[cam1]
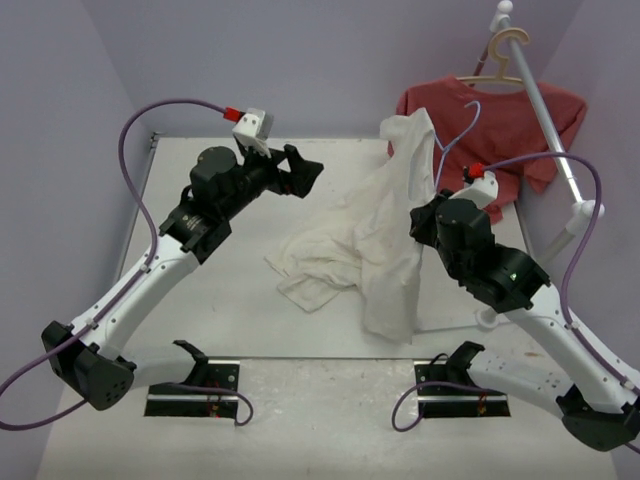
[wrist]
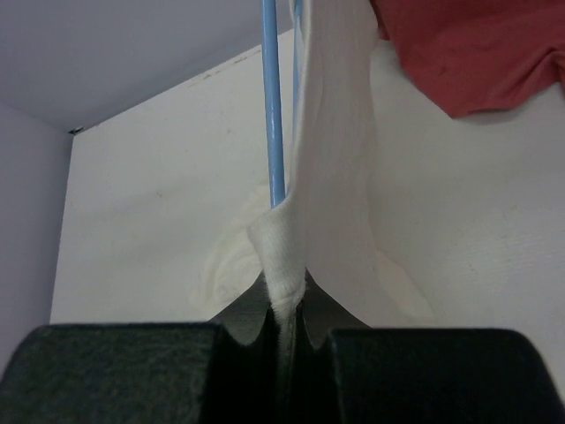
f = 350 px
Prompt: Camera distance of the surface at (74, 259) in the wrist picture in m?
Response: ~0.731 m

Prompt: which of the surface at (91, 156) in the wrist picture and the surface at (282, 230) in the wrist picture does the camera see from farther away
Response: the surface at (91, 156) in the wrist picture

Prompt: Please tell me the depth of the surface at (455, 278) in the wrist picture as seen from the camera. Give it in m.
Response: ~0.396 m

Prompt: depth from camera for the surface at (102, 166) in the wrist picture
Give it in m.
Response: ~0.772 m

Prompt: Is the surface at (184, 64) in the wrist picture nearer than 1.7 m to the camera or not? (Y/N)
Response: Y

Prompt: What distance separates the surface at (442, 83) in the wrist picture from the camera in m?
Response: ~0.459 m

